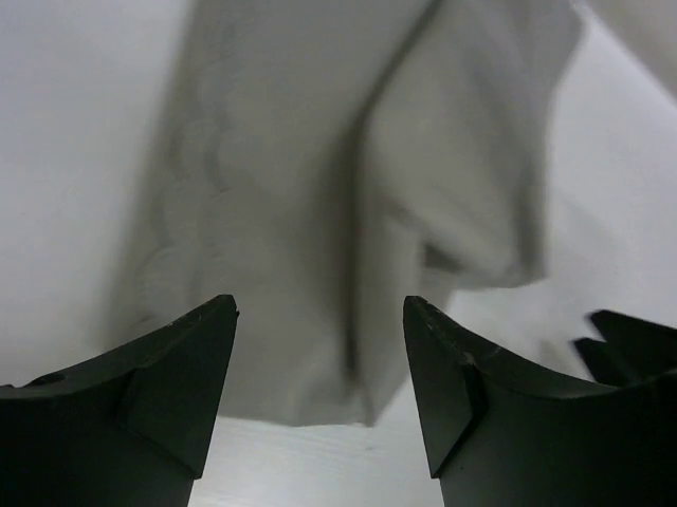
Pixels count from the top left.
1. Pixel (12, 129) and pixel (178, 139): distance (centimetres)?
7.1 centimetres
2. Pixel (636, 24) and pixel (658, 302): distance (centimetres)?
31.6 centimetres
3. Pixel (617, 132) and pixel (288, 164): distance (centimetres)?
37.0 centimetres
